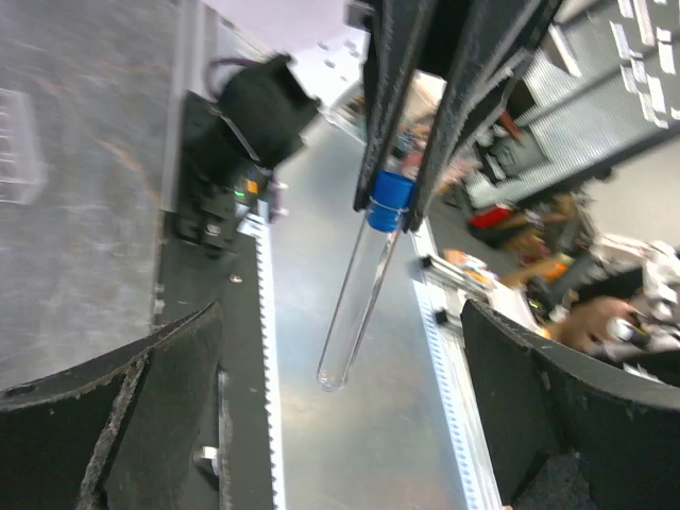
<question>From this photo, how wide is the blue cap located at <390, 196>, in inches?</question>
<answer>0.4 in</answer>
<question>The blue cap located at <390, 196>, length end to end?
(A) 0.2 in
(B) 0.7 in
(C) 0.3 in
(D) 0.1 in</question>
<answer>(B)</answer>
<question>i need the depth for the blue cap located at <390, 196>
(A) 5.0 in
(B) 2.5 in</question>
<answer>(A)</answer>
